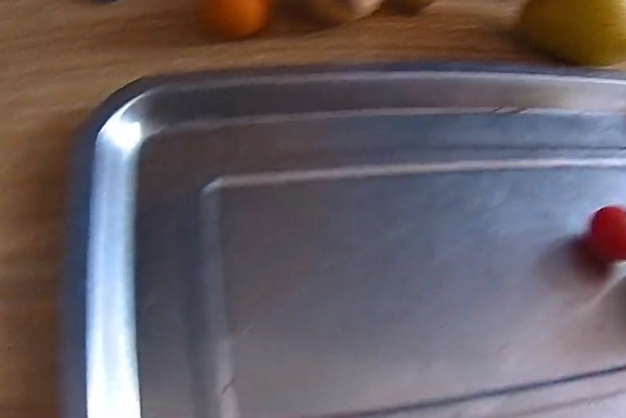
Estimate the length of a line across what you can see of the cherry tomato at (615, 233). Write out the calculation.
True size ≈ 2.3 cm
Edges: (609, 263), (622, 207)
Size in pixels = √((622 - 609)² + (263 - 207)²) = 57 px
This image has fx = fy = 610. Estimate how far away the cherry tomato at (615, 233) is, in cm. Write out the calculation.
Distance from the camera = focal length × true size / size in pixels = 610 × 2.3 / 57 = 24.6 cm
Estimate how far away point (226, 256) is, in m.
0.217
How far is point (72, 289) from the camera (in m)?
0.185
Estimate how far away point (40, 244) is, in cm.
20.5
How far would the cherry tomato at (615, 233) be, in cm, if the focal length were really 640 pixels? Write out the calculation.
Distance from the camera = focal length × true size / size in pixels = 640 × 2.3 / 57 = 25.8 cm
